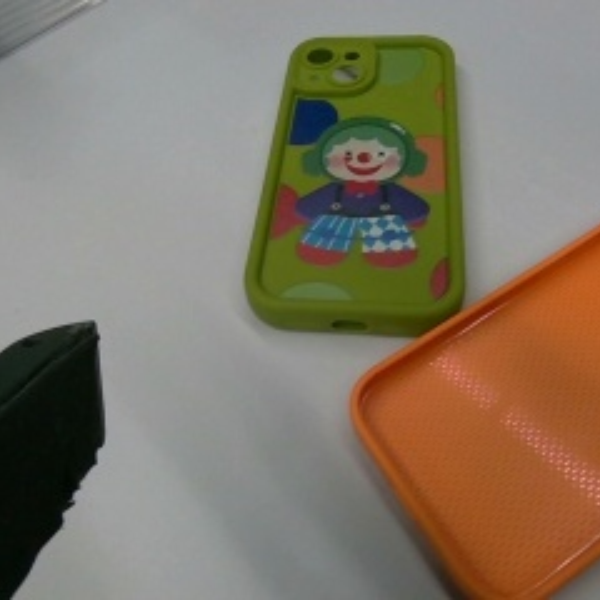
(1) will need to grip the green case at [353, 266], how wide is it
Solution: That'd be about 2.9in.
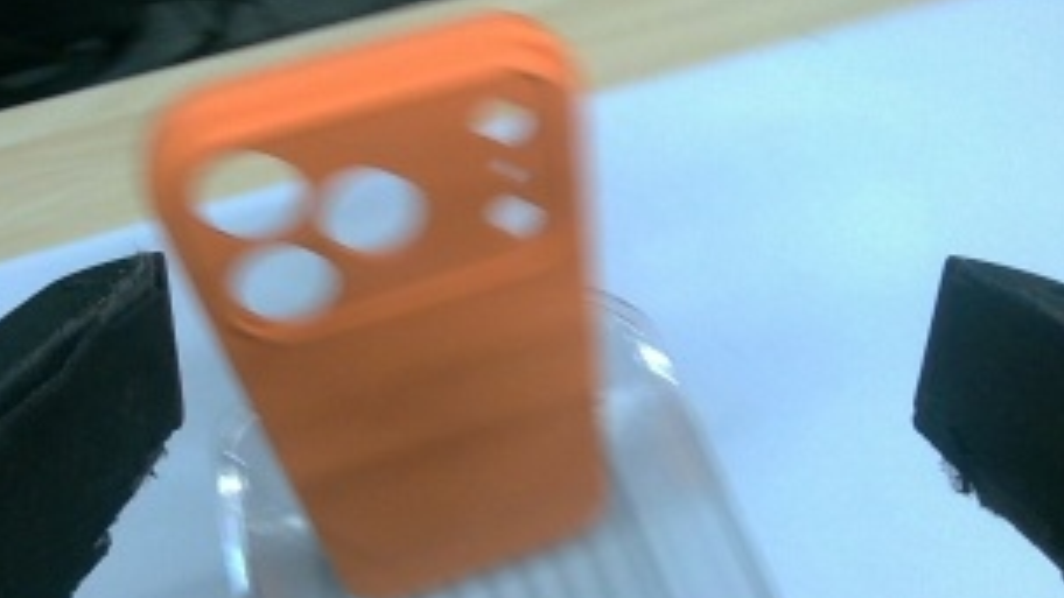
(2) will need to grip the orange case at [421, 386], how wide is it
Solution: That'd be about 2.8in.
